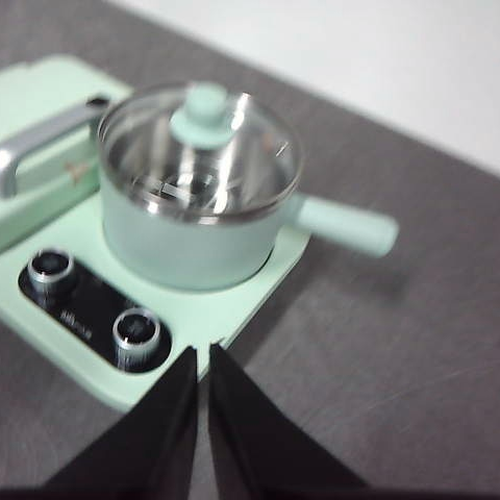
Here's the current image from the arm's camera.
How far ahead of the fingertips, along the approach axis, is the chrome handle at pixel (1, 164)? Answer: 0.249 metres
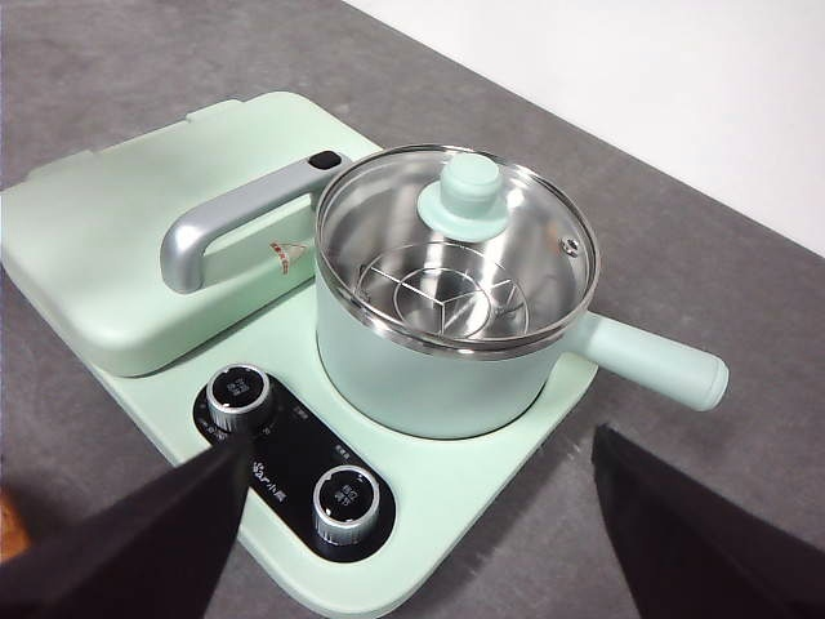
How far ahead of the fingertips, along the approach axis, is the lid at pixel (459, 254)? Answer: 0.248 metres
